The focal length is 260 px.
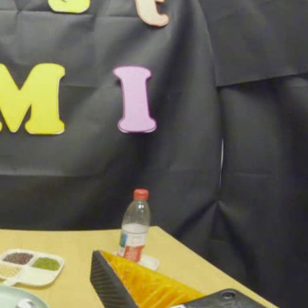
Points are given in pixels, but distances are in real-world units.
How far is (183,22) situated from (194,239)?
1170 millimetres

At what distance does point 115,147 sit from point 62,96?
0.31 m

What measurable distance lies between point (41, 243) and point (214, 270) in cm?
49.1

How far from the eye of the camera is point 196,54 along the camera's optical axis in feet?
3.79

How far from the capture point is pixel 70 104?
3.074ft

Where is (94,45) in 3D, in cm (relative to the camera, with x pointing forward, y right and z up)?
(98.5, -21.6, 52.7)

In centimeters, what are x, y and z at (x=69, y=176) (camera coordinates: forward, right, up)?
(93.2, -31.8, -9.7)

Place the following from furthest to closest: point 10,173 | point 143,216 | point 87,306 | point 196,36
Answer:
point 196,36
point 10,173
point 143,216
point 87,306

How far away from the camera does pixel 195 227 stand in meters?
1.15

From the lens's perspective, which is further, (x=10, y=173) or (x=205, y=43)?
(x=205, y=43)

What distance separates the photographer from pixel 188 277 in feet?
1.76

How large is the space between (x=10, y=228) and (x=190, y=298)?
940 millimetres

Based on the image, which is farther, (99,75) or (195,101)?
(195,101)

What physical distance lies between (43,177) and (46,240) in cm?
31.0

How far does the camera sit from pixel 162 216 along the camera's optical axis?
1.10 meters

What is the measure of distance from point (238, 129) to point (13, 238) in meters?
1.00

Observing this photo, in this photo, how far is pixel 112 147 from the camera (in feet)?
3.29

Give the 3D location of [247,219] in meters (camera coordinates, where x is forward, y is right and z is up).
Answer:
(1.037, 0.444, -0.313)

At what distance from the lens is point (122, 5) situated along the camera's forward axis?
3.413 feet

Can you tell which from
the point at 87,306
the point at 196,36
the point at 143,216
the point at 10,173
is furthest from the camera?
the point at 196,36

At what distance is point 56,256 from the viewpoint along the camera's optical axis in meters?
0.56

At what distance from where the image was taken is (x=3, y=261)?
473mm
